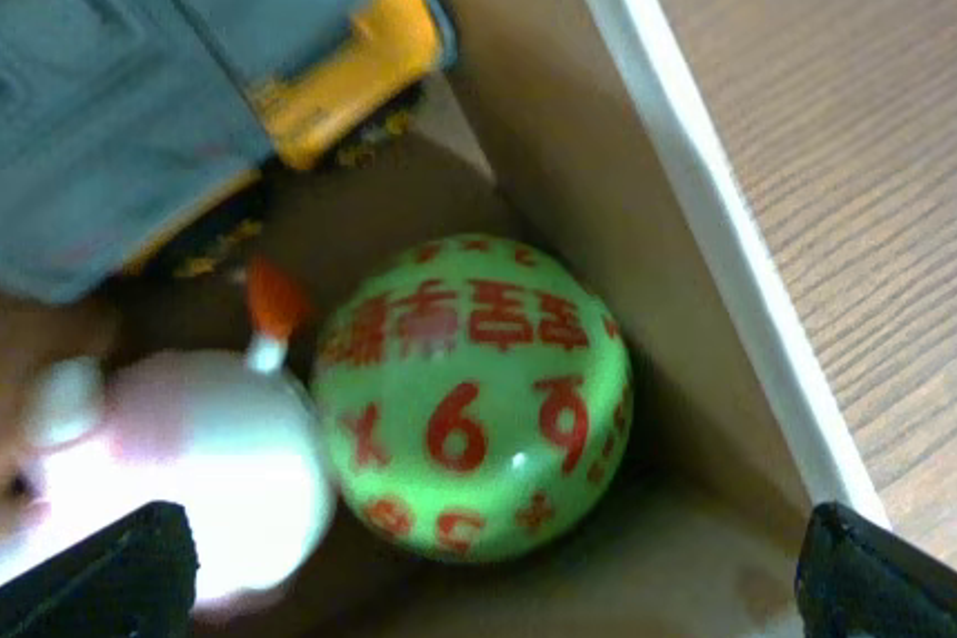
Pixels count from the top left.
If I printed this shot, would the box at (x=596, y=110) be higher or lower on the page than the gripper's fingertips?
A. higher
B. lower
A.
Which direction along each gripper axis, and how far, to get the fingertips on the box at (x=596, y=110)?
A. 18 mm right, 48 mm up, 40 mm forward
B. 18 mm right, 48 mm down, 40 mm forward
A.
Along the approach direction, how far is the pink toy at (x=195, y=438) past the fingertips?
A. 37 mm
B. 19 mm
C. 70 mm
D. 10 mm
A.
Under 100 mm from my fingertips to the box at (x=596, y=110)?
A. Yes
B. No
A.
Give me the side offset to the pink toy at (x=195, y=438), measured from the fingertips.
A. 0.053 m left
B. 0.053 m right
A.
